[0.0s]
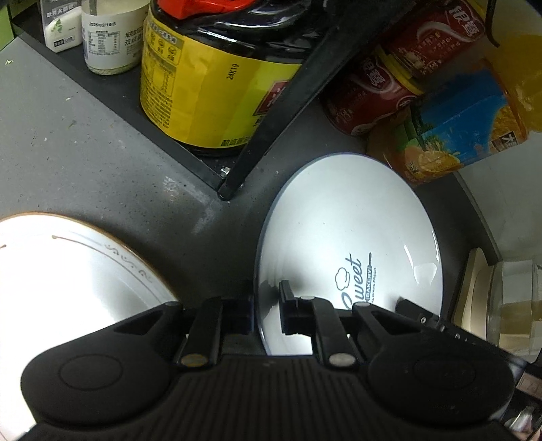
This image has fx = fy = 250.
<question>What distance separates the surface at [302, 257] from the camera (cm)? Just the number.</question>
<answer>17.6</answer>
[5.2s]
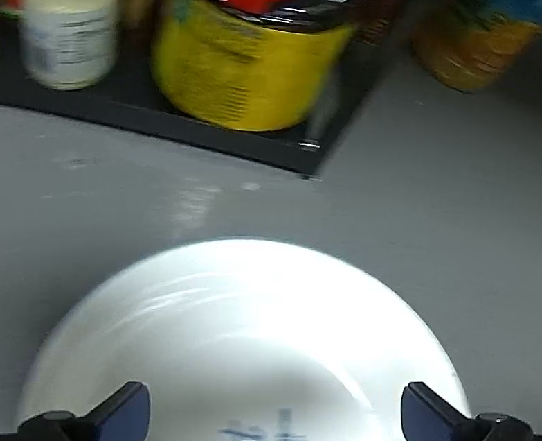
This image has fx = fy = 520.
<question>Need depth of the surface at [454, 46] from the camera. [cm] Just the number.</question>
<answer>35.5</answer>
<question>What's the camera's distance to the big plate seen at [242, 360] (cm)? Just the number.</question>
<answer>23.6</answer>
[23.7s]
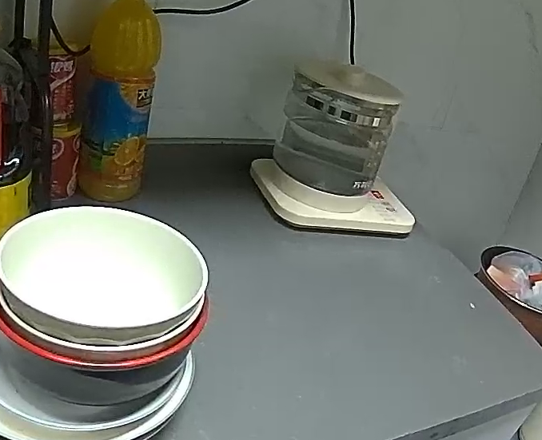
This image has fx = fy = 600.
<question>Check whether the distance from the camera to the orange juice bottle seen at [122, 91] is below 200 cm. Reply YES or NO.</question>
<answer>YES</answer>
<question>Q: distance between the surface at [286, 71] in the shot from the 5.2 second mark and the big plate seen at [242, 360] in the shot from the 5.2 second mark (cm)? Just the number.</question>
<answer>13.8</answer>
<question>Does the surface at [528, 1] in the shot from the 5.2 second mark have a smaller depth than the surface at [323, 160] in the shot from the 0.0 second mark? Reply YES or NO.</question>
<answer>NO</answer>
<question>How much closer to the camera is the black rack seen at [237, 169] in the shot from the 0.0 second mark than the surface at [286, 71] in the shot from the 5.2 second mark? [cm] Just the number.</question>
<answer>10.2</answer>
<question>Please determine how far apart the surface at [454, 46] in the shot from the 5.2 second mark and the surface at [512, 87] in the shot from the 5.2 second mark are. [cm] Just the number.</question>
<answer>10.7</answer>
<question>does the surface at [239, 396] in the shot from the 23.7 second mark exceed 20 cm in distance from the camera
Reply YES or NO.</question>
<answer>YES</answer>
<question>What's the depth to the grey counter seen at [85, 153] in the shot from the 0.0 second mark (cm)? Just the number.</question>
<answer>13.8</answer>
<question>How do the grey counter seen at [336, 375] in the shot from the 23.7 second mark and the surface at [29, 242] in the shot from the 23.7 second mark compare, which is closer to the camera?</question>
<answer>surface at [29, 242] in the shot from the 23.7 second mark</answer>
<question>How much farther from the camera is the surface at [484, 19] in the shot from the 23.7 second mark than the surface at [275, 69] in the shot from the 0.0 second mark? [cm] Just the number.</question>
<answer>91.0</answer>
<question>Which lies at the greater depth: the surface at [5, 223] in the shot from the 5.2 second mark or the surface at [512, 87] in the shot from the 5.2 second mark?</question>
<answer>surface at [512, 87] in the shot from the 5.2 second mark</answer>
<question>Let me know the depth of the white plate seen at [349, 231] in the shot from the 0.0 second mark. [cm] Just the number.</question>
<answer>19.7</answer>
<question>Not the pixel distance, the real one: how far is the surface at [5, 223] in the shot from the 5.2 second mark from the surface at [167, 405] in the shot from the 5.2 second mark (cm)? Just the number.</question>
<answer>12.4</answer>
